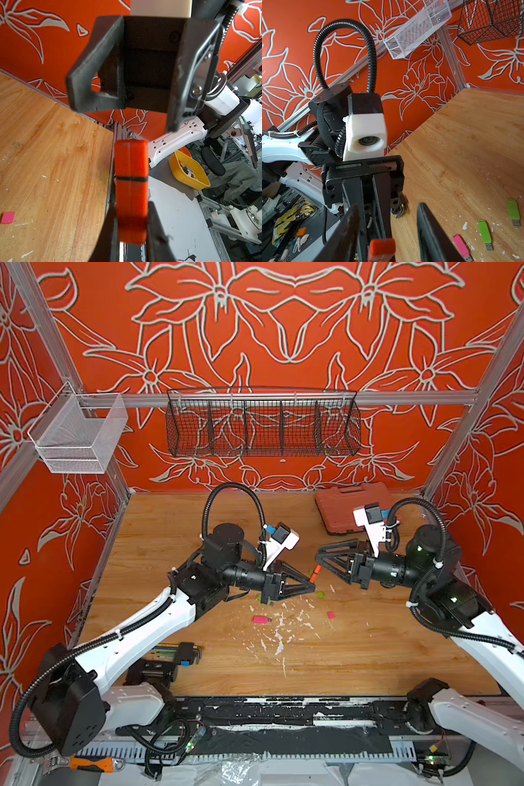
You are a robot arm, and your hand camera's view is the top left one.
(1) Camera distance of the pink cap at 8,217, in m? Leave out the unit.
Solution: 0.289
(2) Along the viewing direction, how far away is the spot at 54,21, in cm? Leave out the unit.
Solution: 50.0
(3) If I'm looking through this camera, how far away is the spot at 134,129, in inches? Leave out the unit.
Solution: 31.3
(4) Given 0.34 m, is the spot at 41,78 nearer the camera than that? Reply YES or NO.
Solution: NO
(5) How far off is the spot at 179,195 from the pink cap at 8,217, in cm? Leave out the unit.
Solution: 60.4
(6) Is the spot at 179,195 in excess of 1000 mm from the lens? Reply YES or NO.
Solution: NO
